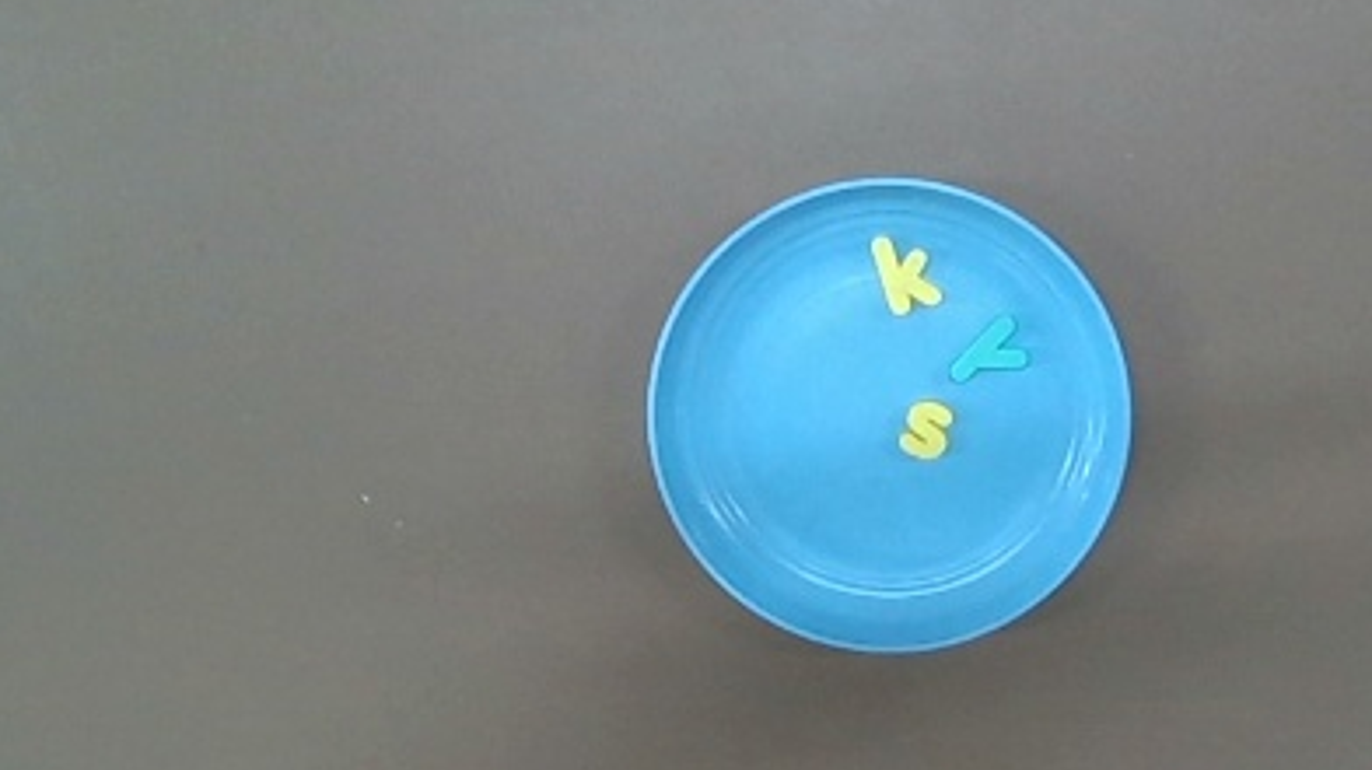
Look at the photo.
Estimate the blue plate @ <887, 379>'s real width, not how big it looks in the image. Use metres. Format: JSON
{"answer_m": 0.196}
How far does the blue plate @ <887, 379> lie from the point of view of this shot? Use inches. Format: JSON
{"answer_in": 22.4}
